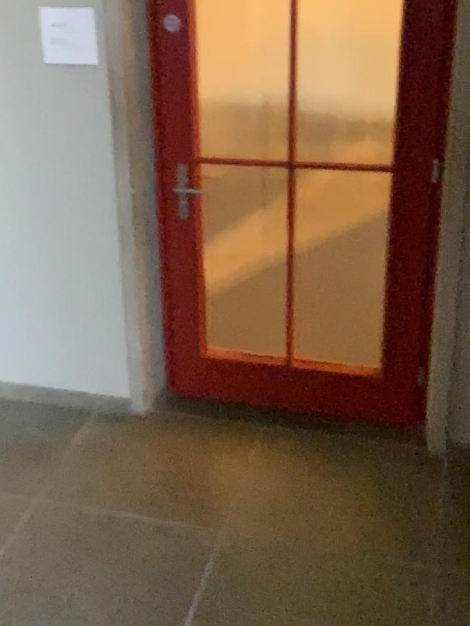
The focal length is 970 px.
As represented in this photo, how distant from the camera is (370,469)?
3.83m

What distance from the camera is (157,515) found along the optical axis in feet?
11.7

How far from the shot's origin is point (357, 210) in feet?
12.2

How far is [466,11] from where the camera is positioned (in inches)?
123

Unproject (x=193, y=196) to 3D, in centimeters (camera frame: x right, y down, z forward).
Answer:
(-17, -46, 386)

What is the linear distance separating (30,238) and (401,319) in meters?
1.53

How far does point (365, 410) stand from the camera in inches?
161

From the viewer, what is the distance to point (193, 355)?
4.17 metres

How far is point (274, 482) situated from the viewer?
3755mm

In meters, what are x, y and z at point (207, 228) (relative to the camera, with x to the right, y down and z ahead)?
(-0.11, -0.34, 3.91)

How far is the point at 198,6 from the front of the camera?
3488mm

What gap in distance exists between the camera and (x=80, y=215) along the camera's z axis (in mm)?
3831

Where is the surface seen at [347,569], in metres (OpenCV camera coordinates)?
(0.37, 0.85, 3.32)

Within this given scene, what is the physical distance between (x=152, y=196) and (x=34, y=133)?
1.74 feet
